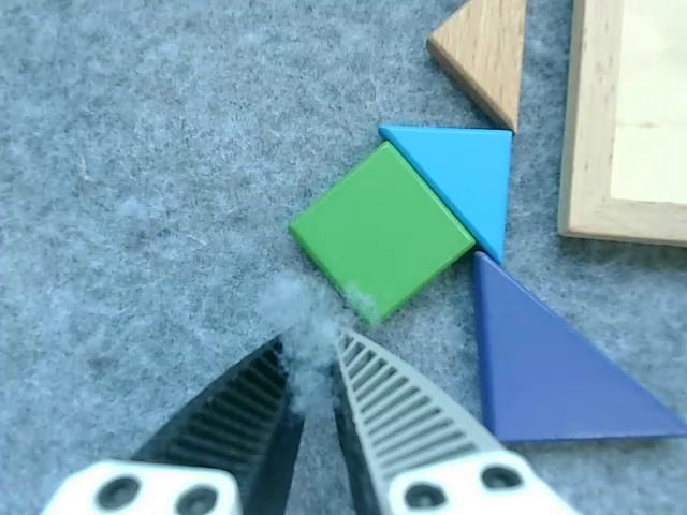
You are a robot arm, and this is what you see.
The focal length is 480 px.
**is the green square thinner than 5 centimeters across**
yes

**How far does the wooden triangle near (x=478, y=43) sit from the green square near (x=380, y=233)? Tell me briefly.**
Roughly 5.3 centimeters.

